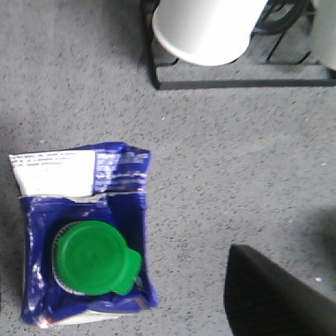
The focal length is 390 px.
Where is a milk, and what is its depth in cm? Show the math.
Pixel: (85, 233)
Opposite edges: (25, 239), (145, 230)
Size in pixels = sqrt((145 - 25)**2 + (239 - 230)**2) = 120 px
Actual size ~ 5.4 cm
Distance = focal length * actual size / size in pixels = 390 * 5.4 / 120 = 17.6 cm
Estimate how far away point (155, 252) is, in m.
0.372
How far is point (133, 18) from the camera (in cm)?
47.7
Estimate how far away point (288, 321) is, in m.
0.078
